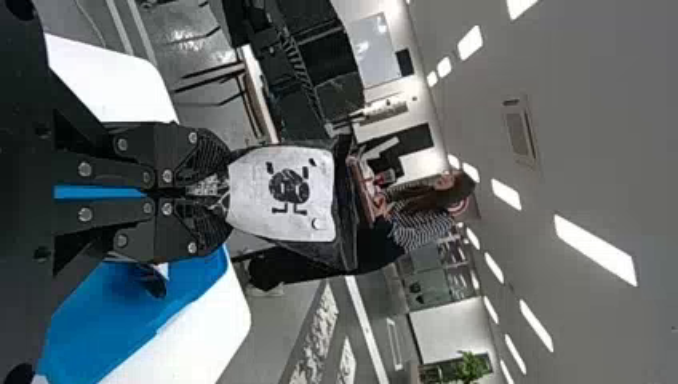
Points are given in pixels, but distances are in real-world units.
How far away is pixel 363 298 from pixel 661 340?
11.839ft

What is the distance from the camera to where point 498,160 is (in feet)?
17.01

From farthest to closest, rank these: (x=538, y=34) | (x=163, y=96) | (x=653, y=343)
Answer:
1. (x=538, y=34)
2. (x=653, y=343)
3. (x=163, y=96)

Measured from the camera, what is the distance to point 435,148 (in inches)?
290.48

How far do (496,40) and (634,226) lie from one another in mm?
2643

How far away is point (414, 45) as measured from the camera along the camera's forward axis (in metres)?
6.95

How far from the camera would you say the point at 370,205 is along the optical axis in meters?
1.81

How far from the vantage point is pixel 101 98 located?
536 mm

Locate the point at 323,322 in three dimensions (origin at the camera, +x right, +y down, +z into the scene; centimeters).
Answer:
(-21.0, 134.1, 352.2)

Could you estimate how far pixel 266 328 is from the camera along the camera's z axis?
2.39 metres

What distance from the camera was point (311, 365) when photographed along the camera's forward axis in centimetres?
289.6

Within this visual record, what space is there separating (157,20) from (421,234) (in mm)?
2080

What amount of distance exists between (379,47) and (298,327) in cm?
589.8

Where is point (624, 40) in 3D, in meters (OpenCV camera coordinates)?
(1.876, -1.004, 2.310)

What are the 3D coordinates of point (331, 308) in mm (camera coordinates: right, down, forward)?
(-142, 1319, 3893)

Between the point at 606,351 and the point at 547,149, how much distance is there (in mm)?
2167

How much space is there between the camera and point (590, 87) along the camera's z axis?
2.77m

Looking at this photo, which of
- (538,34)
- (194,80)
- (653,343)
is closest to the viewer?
(194,80)

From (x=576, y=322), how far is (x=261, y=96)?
4524 mm

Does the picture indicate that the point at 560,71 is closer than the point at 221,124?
No

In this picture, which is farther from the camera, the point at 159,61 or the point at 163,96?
the point at 159,61

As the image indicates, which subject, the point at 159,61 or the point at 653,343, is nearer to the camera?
the point at 159,61

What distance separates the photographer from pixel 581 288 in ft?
12.41
